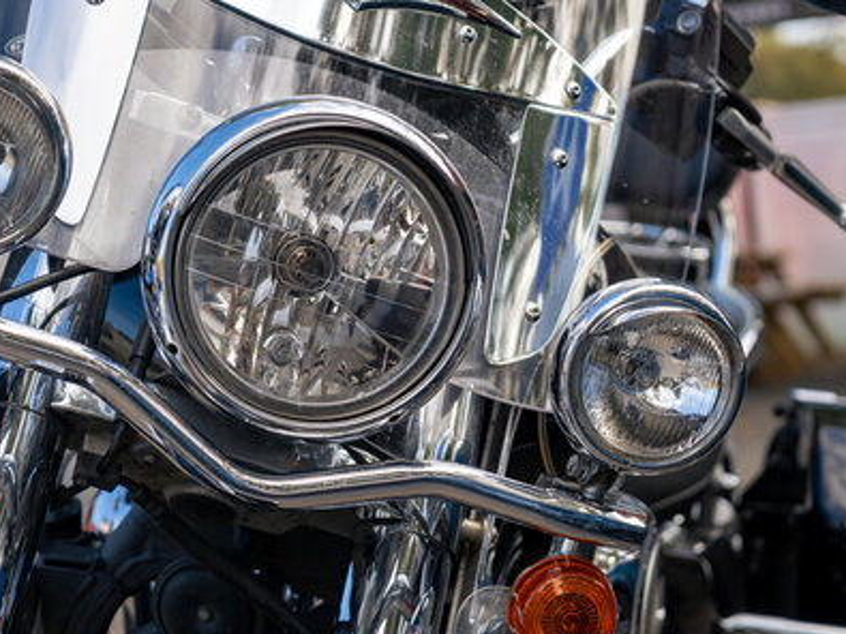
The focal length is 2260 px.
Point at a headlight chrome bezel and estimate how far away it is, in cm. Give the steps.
Position in the image: (258, 146)
Endpoints: (155, 206), (476, 300)
Size in the image = sqrt((476 - 155)^2 + (300 - 206)^2) = 334 px
True size ≈ 19.1 cm
Depth = focal length * true size / size in the image = 2260 * 19.1 / 334 = 129.2 cm
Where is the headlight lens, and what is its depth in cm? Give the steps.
Position in the image: (313, 279)
Endpoints: (155, 313), (472, 240)
Size in the image = sqrt((472 - 155)^2 + (313 - 240)^2) = 325 px
True size ≈ 19.1 cm
Depth = focal length * true size / size in the image = 2260 * 19.1 / 325 = 132.8 cm
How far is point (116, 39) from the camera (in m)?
1.367
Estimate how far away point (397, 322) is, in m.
1.337
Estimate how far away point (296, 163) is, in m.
1.313
